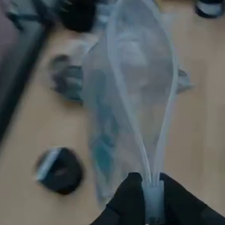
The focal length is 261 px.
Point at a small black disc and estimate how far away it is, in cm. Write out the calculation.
Pixel: (60, 169)
Edges: (39, 159), (81, 180)
Span in pixels = sqrt((81 - 39)**2 + (180 - 159)**2) = 47 px
Physical span ~ 7.2 cm
Distance from the camera = focal length * physical span / span in pixels = 261 * 7.2 / 47 = 40.0 cm
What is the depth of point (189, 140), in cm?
42.7
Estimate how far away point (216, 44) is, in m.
0.520
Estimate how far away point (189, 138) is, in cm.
42.8
